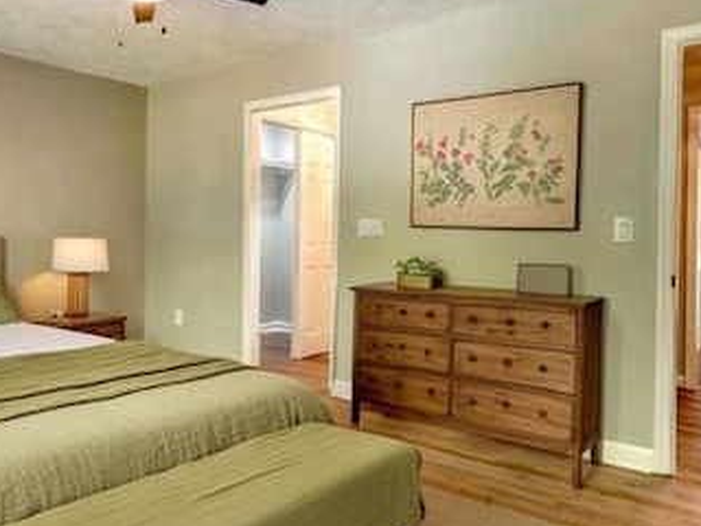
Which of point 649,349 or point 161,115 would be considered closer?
point 649,349

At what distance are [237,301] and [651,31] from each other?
3.19 m

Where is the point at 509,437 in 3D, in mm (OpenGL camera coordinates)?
(757, -860, -3576)

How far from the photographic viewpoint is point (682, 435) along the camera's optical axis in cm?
432

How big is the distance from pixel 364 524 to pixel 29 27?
3502mm

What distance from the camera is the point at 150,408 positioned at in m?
2.23

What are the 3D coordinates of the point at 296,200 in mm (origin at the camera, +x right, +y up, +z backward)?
(-530, 592, -6268)

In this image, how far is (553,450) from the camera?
3460mm

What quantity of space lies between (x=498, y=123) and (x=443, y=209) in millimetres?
584

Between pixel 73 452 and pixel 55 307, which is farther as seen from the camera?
pixel 55 307

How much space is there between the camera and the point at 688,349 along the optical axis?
18.5 ft

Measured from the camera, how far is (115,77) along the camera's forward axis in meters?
5.18

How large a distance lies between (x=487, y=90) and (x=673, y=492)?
7.32ft

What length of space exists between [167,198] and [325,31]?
6.86 ft

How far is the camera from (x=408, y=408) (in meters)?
3.85

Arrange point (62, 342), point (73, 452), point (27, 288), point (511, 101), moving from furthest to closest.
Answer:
point (27, 288)
point (511, 101)
point (62, 342)
point (73, 452)

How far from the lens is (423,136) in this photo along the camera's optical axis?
425 cm

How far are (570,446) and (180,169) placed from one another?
356cm

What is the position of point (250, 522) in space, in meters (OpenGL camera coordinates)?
(-0.27, -0.67, -1.74)

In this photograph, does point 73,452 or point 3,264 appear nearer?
point 73,452

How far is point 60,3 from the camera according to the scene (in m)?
3.48

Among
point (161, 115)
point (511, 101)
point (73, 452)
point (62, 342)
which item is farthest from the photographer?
point (161, 115)

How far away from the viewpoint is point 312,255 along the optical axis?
643 centimetres
